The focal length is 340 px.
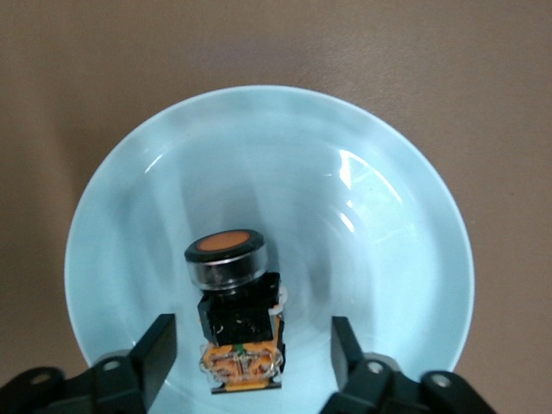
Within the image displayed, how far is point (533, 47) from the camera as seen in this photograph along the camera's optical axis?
142 mm

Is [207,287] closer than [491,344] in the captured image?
Yes

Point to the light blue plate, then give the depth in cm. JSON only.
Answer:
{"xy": [388, 224], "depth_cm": 15.4}

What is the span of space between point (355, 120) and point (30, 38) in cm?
15.2

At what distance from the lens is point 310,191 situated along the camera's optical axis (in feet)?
0.509

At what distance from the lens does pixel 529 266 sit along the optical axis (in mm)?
160

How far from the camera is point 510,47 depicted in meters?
0.142

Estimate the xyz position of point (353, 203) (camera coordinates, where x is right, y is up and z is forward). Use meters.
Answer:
(0.035, 0.002, 0.154)

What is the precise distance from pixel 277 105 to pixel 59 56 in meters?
0.105

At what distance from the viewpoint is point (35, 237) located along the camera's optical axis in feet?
0.556

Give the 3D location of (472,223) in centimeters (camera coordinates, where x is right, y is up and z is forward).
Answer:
(9.2, -0.7, 15.7)

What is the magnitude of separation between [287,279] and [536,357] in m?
0.133

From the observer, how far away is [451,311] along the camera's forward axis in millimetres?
153

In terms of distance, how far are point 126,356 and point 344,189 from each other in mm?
110

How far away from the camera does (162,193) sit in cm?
15.7

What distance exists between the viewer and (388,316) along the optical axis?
0.537 ft

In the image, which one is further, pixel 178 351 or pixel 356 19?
pixel 178 351

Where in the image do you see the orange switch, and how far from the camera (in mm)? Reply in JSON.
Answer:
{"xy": [234, 318], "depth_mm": 136}
